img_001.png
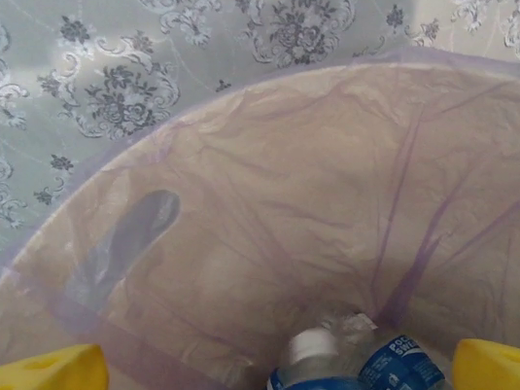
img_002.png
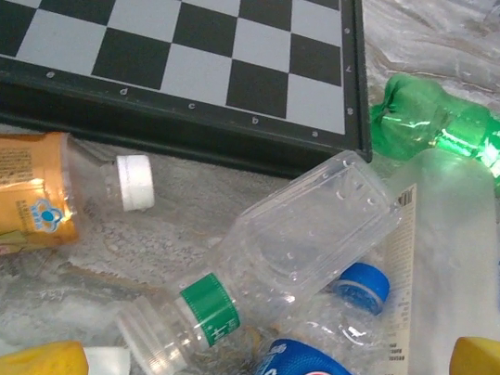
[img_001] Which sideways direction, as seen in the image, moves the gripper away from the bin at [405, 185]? Left
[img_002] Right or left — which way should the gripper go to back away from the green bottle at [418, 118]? Left
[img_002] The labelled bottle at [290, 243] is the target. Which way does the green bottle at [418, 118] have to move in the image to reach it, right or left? Left
